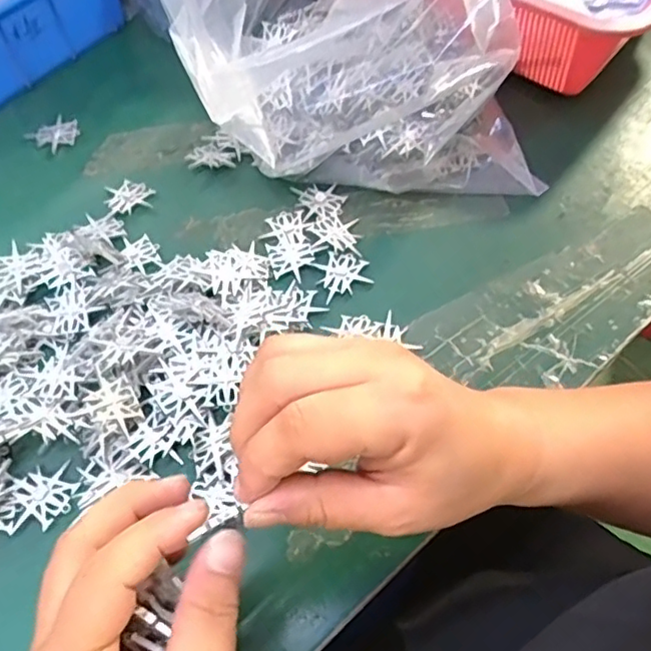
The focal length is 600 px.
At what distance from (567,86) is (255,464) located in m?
0.40

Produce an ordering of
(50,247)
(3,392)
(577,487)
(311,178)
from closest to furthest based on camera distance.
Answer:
(577,487) → (3,392) → (50,247) → (311,178)

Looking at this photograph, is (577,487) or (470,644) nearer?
(577,487)

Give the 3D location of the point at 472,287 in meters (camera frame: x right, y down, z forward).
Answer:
(0.093, -0.024, 0.383)

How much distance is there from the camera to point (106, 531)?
0.712ft

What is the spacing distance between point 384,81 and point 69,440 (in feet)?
0.99

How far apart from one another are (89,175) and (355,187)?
196 mm

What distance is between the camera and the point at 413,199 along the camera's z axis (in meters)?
0.42

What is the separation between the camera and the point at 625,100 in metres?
0.48

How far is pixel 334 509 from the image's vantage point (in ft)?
0.69

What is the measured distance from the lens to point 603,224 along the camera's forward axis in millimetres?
411

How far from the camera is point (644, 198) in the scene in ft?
1.38

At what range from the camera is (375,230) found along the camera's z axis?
1.337ft

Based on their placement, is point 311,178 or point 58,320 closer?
point 58,320

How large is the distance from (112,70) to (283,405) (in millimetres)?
418

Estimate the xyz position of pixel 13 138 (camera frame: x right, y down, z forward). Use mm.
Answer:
(-244, -146, 470)

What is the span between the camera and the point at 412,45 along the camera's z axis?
420 mm

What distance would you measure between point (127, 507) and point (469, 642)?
0.17 meters

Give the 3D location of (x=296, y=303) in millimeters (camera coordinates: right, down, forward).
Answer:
(-18, -13, 376)

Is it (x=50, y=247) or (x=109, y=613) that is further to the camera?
(x=50, y=247)

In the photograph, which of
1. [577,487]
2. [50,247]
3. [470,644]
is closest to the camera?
[577,487]

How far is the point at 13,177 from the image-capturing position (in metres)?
0.45

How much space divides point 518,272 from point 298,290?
143mm
